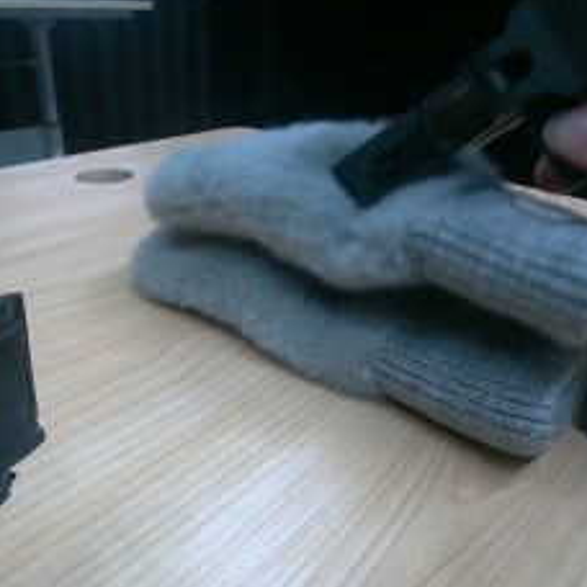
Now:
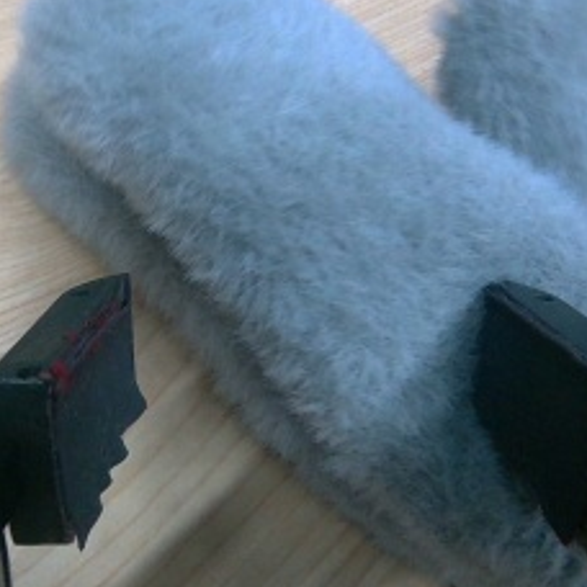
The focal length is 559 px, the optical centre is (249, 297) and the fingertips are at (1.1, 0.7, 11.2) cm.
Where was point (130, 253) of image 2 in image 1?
[204, 288]
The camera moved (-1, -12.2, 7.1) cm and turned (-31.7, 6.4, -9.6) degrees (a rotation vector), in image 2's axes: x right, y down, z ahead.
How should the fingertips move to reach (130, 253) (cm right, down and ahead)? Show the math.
Match in image 1: (204, 288)
Lens distortion: small
Corrected for the turn = (204, 288) rotated by (31.7, -6.4, 9.6) degrees = (157, -79)
Parallax in y = -79 − 253 = -332 px
Pixels from centre = -79 − 297 = -376 px
Depth = (focal length × move down − pixels from centre × move ahead) ÷ parallax = (559 × (-12.2) − (-376) × 7.1) ÷ (-332) = (-6819.8 − (-2669.6)) ÷ (-332) = -4150.2 ÷ (-332) = 12.5 cm
Right of the camera = (x − centre x) × depth ÷ focal length = (130 − 249) × 12.5 ÷ 559 = -2.7 cm
Down from the camera = (y − centre y) × depth ÷ focal length = (253 − 297) × 12.5 ÷ 559 = -1.0 cm
From the fingertips = (right, down, depth) − fingertips = (-2.7, -1.0, 12.5) − (1.1, 0.7, 11.2) = (-3.8, -1.7, 1.3) cm
Between the fingers? no
